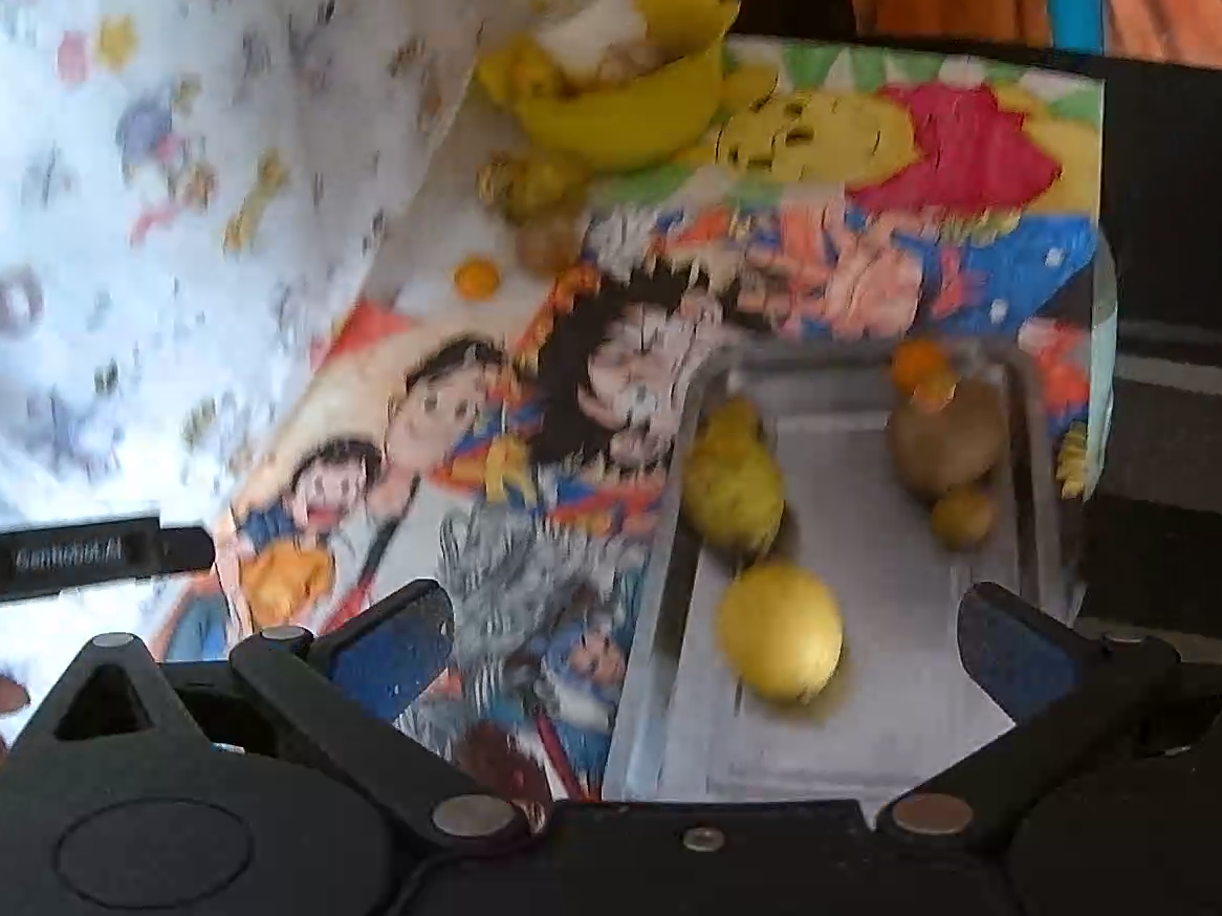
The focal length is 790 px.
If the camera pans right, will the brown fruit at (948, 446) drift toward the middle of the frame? yes
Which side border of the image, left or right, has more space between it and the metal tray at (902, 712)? left
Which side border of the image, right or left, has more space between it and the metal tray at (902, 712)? left
